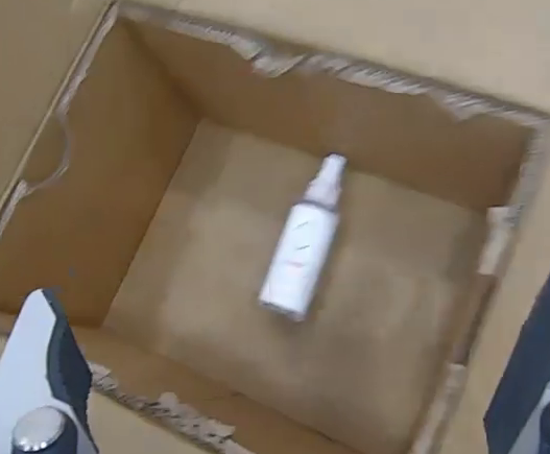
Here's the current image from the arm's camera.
dist the white spray bottle seen at (304,240) to the spot at pixel (205,292)? A rough figure will do. Spell it out. one hundred two millimetres
Which one is closer to the lens, the white spray bottle seen at (304,240) or the spot at pixel (441,112), in this image? the spot at pixel (441,112)
For this image, determine the depth of the spot at pixel (265,360). A rough figure will do. Spell it out. four hundred thirteen millimetres
nearer the camera? the spot at pixel (347,182) or the spot at pixel (266,27) the spot at pixel (266,27)
Identify the one closer to the camera: the spot at pixel (258,53) or the spot at pixel (375,325). the spot at pixel (258,53)
